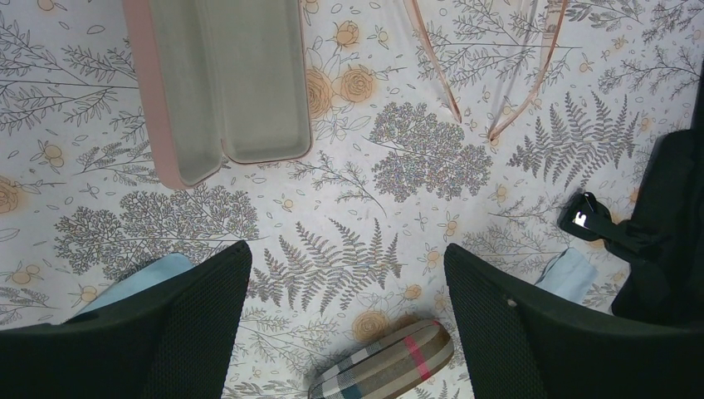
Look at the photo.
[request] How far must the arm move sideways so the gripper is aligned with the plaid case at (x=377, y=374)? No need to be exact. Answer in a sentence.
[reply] Measured sideways from the fingers, the position of the plaid case is 25 mm to the right.
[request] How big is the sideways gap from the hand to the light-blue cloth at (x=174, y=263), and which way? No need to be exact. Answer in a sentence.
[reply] Taken left-right from the claw, the light-blue cloth at (x=174, y=263) is located 149 mm to the left.
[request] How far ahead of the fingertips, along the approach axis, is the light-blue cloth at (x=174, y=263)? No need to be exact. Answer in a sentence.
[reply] Ignoring sideways offset, the light-blue cloth at (x=174, y=263) is ahead of the fingertips along the approach axis by 71 mm.
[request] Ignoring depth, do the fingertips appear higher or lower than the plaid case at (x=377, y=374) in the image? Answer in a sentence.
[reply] The fingertips are higher in the image.
